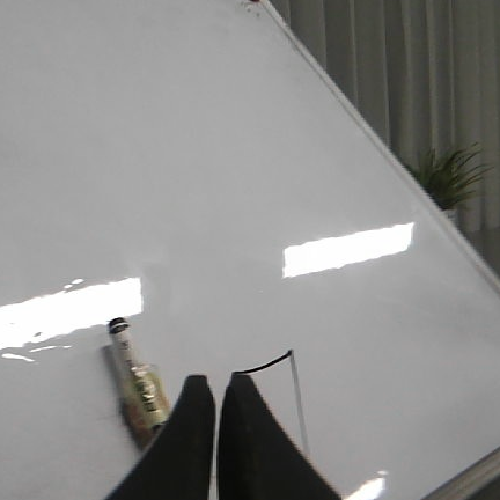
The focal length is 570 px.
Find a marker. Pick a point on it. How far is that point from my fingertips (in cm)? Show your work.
Where the fingertips would meet: pixel (215, 415), depth: about 11.6 cm
Marker: pixel (145, 403), depth: about 37.4 cm
Forward = object depth - fingertip depth = 37.4 - 11.6 = 25.8 cm
Right of the fingertips: about -4.7 cm
Down from the fingertips: about 6.5 cm
Straight-line distance = sqrt(forward^2 + right^2 + down^2) = sqrt(25.8^2 + (-4.7)^2 + 6.5^2) = 27.0 cm
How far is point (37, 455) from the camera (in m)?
0.348
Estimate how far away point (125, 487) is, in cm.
7.4
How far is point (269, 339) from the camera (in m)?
0.483
